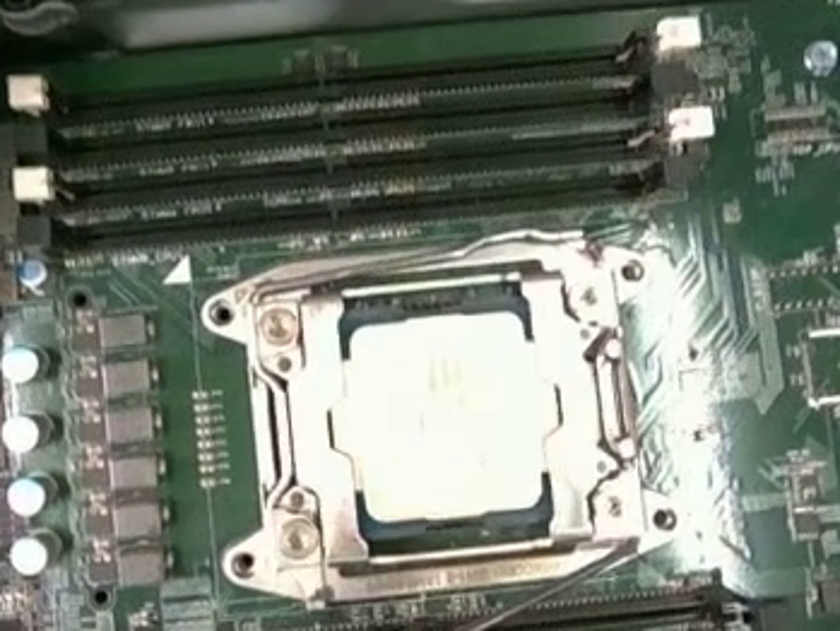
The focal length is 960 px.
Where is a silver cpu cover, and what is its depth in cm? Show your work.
Pixel: (448, 410)
Opposite edges: (256, 434), (634, 400)
Size in pixels = √((634 - 256)² + (434 - 400)²) = 380 px
Physical size ≈ 8.4 cm
Distance = focal length × physical size / size in pixels = 960 × 8.4 / 380 = 21.2 cm
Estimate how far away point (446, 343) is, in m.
0.209
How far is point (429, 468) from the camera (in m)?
0.206
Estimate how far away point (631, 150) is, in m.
0.218
